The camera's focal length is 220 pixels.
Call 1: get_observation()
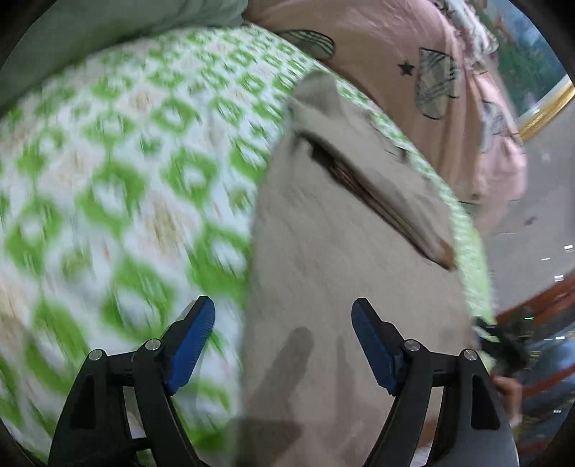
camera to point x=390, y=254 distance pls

23.5cm

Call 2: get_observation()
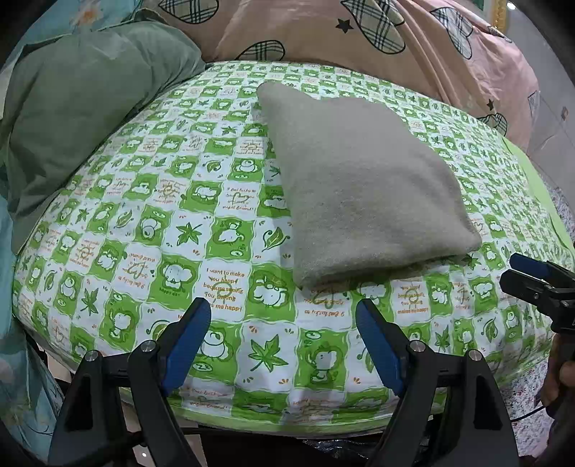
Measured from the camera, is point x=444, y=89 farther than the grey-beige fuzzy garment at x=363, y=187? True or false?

true

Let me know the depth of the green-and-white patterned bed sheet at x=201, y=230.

18.8cm

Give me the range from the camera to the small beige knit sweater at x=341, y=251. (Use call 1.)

18.6cm

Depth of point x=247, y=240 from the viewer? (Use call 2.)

18.5cm

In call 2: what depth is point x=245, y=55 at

42.5cm

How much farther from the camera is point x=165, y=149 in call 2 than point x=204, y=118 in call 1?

9.7cm

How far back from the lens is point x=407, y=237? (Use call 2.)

15.7cm

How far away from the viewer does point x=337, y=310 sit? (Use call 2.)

15.4cm

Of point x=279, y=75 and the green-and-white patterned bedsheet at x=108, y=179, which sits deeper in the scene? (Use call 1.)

point x=279, y=75

